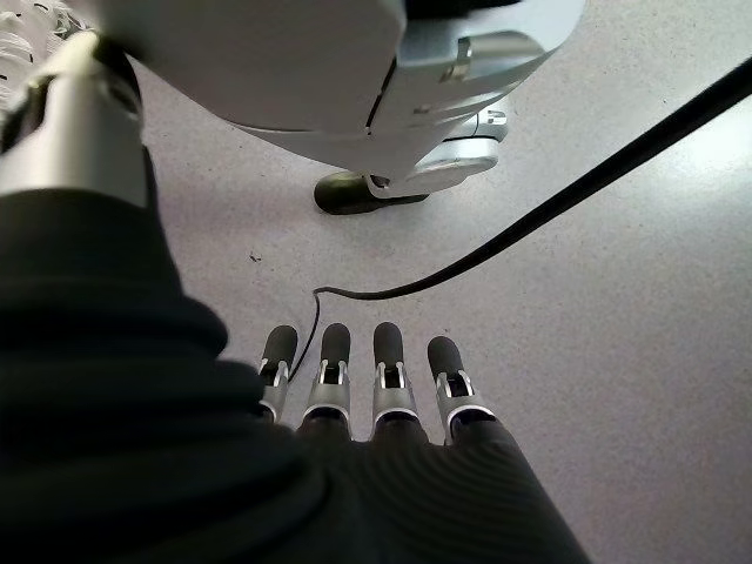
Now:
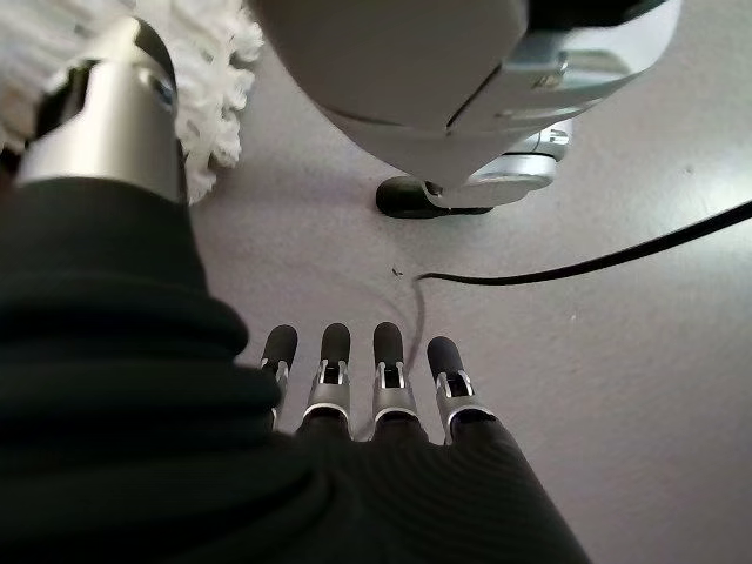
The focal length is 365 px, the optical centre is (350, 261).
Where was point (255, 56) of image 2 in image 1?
hidden
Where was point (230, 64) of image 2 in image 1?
hidden
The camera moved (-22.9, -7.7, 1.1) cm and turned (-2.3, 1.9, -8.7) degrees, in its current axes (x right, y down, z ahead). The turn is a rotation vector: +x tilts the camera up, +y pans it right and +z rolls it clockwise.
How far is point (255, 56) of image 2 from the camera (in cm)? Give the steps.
Same point in image 1: hidden, so can't triangulate
Estimated depth ≈ 54.1 cm
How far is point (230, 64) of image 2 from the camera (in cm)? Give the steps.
Same point in image 1: hidden, so can't triangulate
Estimated depth ≈ 48.9 cm
